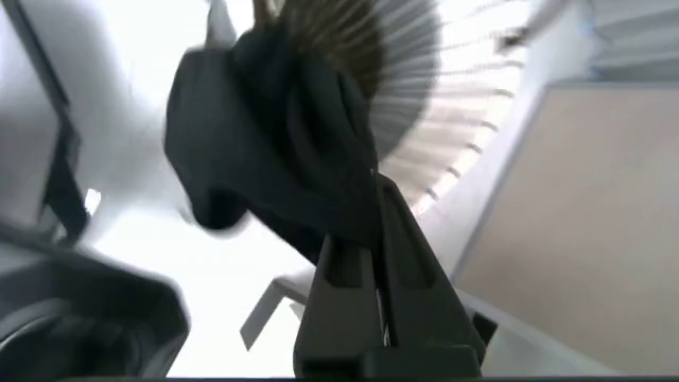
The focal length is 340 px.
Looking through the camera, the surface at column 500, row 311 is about 99 cm away.
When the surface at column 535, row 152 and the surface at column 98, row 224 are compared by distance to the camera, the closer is the surface at column 98, row 224.
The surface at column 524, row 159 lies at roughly 113 cm from the camera.
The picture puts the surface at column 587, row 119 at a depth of 104 cm.
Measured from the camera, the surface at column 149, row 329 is 27 cm away.
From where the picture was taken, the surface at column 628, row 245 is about 84 cm away.
